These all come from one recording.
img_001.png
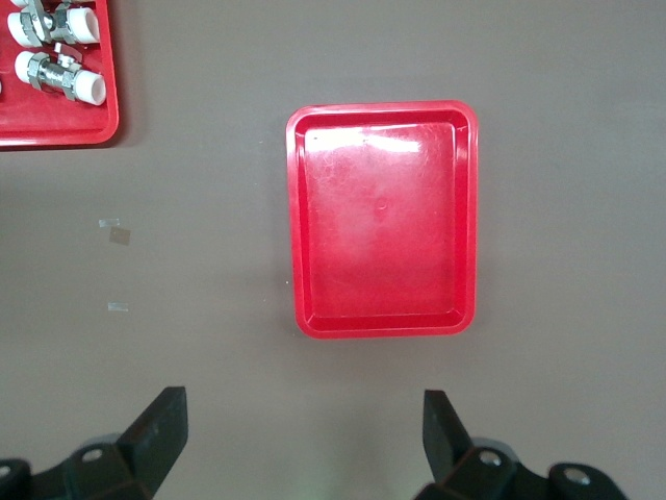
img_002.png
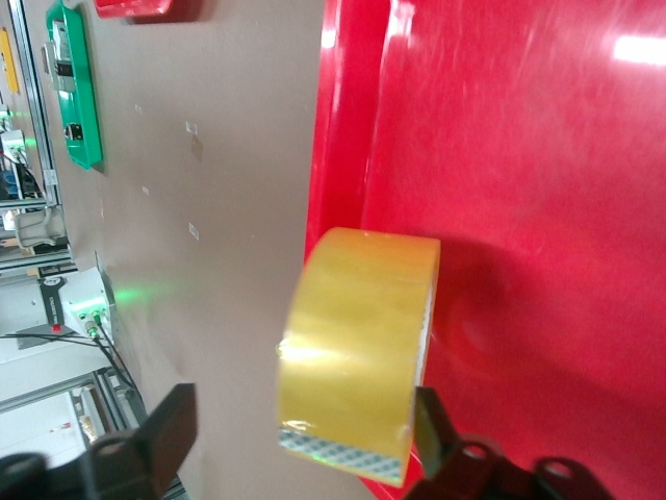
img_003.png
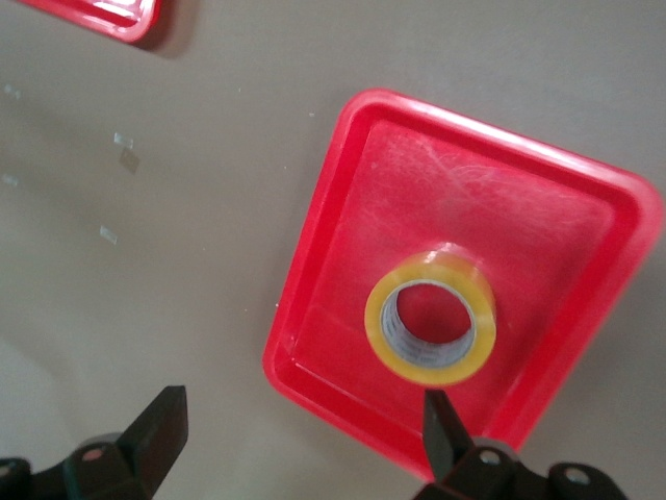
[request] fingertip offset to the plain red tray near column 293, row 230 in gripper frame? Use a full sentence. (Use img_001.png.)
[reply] Using the gripper's own axes, the move from the fingertips to the plain red tray near column 293, row 230 is 0.044m to the left, 0.041m up and 0.418m forward.
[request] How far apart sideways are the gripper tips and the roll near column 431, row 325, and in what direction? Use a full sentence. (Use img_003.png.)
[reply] The lateral move that lines the hand up with the roll near column 431, row 325 is 0.108m to the right.
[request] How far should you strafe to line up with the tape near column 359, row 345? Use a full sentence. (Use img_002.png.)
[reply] The sideways correction needed to align the end effector with the tape near column 359, row 345 is 0.020m to the right.
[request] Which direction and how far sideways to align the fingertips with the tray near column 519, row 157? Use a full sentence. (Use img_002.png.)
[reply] To line the gripper up with the tray near column 519, row 157, it needs to move 0.095m to the right.
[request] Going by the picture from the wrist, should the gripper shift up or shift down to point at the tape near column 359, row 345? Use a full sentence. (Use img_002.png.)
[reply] Going by the hand-eye camera, the hand must shift toward the tape near column 359, row 345 up.
